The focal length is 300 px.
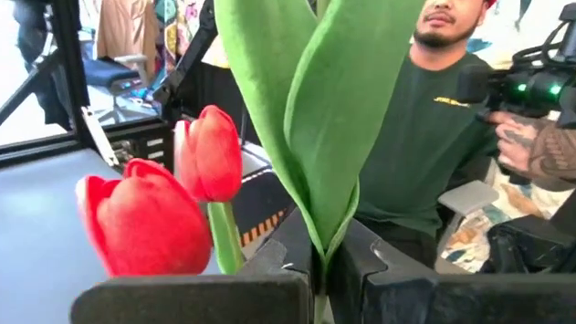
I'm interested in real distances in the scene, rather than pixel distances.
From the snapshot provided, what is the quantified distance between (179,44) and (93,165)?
246.4cm

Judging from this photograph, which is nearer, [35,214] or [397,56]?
[397,56]

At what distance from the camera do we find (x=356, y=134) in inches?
2.83

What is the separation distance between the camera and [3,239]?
450mm

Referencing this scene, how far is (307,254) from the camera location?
0.066 metres

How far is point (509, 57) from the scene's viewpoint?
1405 millimetres

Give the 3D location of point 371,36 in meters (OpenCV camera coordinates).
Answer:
(0.018, -0.028, 0.065)

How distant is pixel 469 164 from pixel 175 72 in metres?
0.982

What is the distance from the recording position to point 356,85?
0.222 feet

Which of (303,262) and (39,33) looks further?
(39,33)

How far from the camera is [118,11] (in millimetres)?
2523

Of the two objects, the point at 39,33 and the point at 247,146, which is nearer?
the point at 39,33

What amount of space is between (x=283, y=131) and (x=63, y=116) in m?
0.826

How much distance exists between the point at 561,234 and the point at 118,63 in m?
3.063

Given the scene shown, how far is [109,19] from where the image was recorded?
2573 millimetres

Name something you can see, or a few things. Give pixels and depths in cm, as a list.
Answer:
- person (446, 134): 79.7 cm

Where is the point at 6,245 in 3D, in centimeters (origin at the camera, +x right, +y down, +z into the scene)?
(-42.4, 12.5, 44.3)

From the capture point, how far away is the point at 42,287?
394 millimetres
